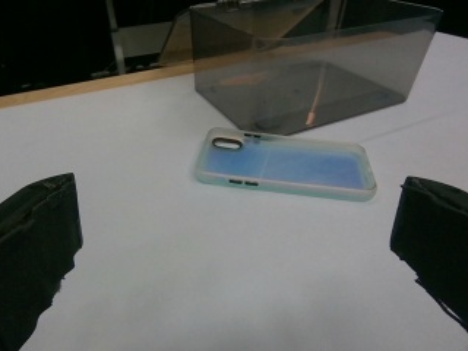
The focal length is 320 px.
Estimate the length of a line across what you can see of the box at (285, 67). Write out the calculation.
Real size: about 25.4 cm
Opposite edges: (195, 67), (419, 67)
Size in the image = 419 - 195 = 224 px
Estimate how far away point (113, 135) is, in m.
0.336
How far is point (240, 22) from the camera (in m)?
0.411
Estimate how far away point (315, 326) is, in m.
0.173
